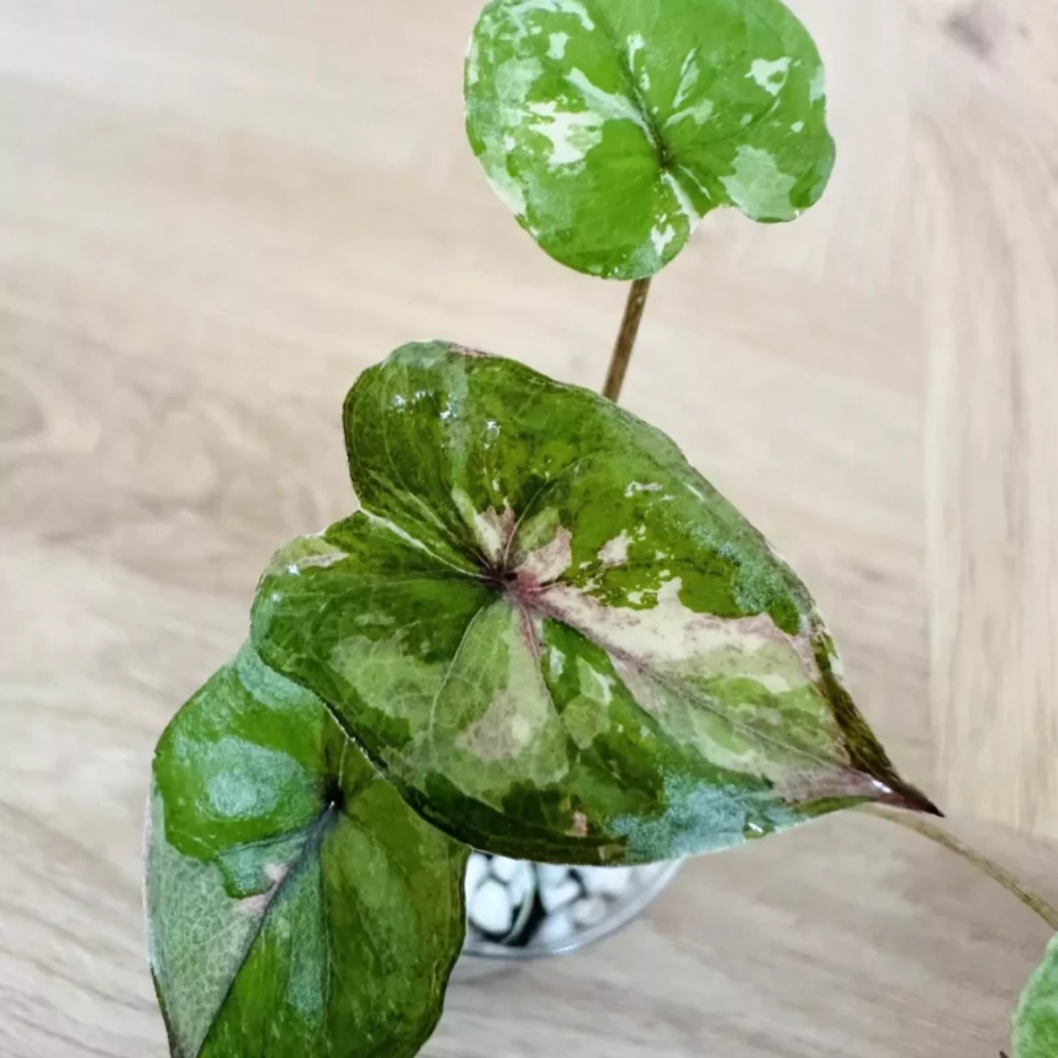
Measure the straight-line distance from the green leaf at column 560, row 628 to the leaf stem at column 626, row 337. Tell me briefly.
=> Looks like 8.8cm.
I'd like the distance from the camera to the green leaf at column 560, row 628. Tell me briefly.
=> Depth: 29.8cm.
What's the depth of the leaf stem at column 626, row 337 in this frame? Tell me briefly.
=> Roughly 36.3cm from the viewpoint.
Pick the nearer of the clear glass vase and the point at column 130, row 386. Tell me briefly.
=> The clear glass vase sits closer.
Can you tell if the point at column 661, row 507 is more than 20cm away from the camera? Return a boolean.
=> true
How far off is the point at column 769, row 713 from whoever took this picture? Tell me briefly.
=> Looks like 27.9cm.
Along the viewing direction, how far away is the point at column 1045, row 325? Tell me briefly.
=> 55.1cm, roughly.
